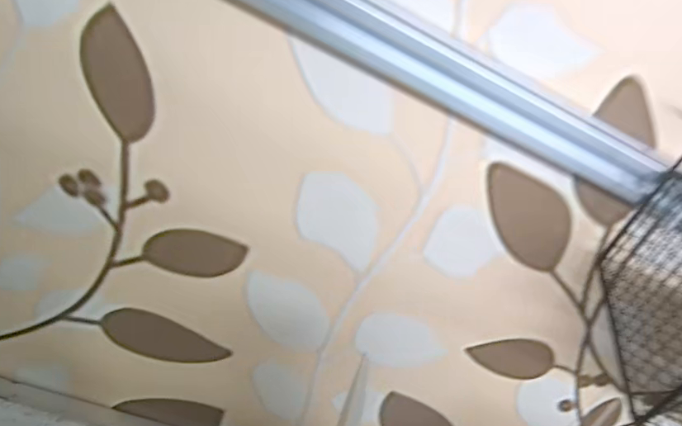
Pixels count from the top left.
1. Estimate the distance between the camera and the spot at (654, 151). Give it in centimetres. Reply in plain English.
It's 36.7 centimeters away.
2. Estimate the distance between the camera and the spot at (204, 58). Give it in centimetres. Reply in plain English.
It's 41.2 centimeters away.
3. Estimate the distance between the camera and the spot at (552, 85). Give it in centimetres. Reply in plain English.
It's 37.2 centimeters away.
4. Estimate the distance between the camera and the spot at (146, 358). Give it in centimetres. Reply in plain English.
It's 55.3 centimeters away.
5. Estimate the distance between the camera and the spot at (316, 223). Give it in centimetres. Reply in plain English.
It's 45.4 centimeters away.
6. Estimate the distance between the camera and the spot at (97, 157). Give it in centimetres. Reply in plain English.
It's 46.1 centimeters away.
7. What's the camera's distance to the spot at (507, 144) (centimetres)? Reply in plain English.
39.6 centimeters from the camera.
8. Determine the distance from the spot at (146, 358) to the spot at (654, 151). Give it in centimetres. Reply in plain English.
It's about 46.9 centimeters.
